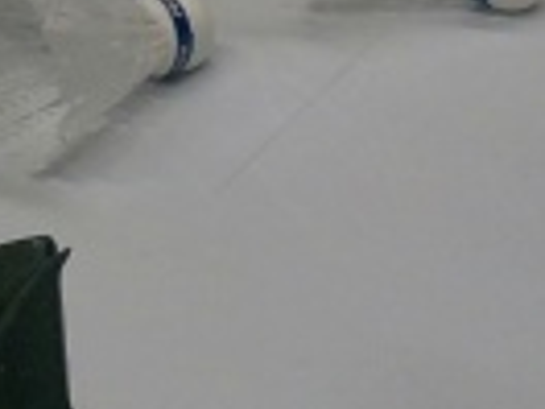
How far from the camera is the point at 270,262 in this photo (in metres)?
0.216

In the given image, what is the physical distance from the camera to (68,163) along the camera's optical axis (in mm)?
263

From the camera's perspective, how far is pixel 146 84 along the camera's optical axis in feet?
0.968

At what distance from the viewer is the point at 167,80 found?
295 mm

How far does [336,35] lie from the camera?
1.013 ft

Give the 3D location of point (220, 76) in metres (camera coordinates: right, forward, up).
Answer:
(-0.017, 0.295, 0.041)

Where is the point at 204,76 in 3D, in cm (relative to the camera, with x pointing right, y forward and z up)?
(-2.2, 29.6, 4.1)

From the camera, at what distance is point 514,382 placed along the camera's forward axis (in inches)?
6.96

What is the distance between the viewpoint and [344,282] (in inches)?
8.14

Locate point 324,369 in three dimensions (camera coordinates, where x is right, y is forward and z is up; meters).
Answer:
(0.011, 0.185, -0.035)

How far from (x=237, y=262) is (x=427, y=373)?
58mm

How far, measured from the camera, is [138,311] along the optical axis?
0.680 feet

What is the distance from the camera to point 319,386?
0.597 feet
